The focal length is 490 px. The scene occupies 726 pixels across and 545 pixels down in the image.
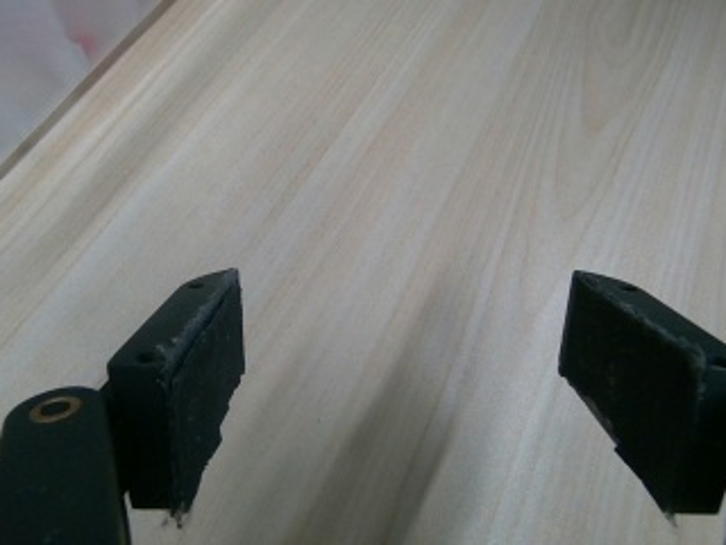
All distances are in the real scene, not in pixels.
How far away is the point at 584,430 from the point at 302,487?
0.079 meters

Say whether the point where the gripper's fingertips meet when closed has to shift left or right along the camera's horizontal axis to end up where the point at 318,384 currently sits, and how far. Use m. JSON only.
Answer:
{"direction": "left", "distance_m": 0.021}

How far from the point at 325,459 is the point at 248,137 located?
0.329 ft

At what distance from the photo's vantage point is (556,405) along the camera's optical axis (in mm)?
139

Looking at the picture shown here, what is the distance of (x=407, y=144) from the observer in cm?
16.6

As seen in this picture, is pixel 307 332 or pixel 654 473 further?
pixel 307 332

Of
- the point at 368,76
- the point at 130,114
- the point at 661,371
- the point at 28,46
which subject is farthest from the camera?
the point at 368,76

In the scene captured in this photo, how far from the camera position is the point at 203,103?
160mm

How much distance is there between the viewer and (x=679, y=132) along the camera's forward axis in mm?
188

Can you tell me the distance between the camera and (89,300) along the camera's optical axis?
13.0 cm

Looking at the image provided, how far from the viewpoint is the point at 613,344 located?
8.4cm

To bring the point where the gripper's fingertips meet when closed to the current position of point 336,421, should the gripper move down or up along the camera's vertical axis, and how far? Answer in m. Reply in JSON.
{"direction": "down", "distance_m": 0.031}

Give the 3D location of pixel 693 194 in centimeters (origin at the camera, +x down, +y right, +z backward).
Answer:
(-2.8, 12.0, -17.8)

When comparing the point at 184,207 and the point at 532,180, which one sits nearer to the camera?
the point at 184,207

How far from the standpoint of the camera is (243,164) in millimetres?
153

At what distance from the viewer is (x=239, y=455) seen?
0.121 meters

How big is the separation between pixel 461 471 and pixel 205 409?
0.079 metres

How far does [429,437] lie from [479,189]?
0.081 m

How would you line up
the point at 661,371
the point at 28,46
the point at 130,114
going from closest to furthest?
1. the point at 661,371
2. the point at 28,46
3. the point at 130,114

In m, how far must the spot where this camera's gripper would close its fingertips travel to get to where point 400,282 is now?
0.033

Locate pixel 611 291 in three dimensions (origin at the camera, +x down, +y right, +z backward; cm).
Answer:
(0.3, 4.4, -8.7)

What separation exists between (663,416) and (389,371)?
73 millimetres

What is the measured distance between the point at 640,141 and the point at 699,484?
0.149 m

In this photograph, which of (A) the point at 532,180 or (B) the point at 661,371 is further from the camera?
(A) the point at 532,180

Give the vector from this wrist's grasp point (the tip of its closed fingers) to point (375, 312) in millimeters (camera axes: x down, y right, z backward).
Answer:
(4, -6, -28)

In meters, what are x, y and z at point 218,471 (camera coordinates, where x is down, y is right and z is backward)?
(0.048, -0.035, -0.119)

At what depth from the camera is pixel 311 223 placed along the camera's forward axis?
5.87 inches
